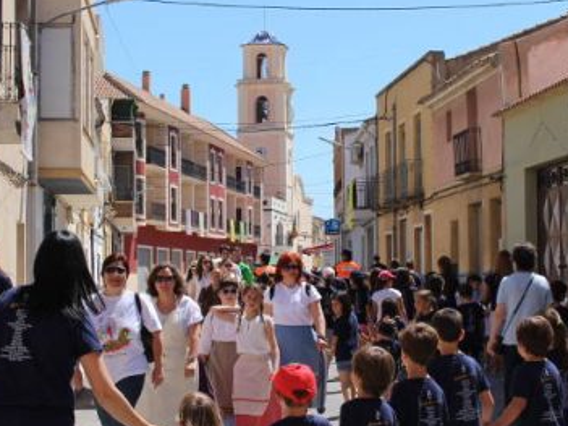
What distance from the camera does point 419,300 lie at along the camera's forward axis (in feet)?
38.9

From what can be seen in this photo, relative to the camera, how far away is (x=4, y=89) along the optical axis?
16636 millimetres

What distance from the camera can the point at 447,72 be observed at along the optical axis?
3851 centimetres

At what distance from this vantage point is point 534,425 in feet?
22.9

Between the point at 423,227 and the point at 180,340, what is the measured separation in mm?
29130

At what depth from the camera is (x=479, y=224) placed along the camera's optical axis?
105 ft

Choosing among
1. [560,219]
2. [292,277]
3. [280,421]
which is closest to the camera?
[280,421]

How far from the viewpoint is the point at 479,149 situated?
31.1m

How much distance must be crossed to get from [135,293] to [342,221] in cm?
5064

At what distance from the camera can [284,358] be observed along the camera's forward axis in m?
11.4

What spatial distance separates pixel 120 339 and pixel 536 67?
68.7 feet

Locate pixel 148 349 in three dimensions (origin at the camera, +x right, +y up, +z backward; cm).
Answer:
(-99, -99, -940)

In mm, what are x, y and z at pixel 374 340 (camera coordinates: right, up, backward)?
(849, -1196, -11981)

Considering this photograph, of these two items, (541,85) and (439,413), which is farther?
(541,85)

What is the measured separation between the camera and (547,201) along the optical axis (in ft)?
85.6

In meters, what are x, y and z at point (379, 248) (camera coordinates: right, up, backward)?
(3.52, -1.31, -47.10)

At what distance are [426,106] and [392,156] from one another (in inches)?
273

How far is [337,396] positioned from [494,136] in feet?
51.5

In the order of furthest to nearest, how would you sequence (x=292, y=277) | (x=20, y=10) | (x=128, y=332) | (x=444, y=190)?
(x=444, y=190) → (x=20, y=10) → (x=292, y=277) → (x=128, y=332)

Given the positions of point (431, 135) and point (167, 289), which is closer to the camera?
point (167, 289)

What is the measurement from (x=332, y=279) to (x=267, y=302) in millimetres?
9315

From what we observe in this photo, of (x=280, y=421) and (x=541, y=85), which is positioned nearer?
(x=280, y=421)

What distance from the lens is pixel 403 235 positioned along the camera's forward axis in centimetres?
4230
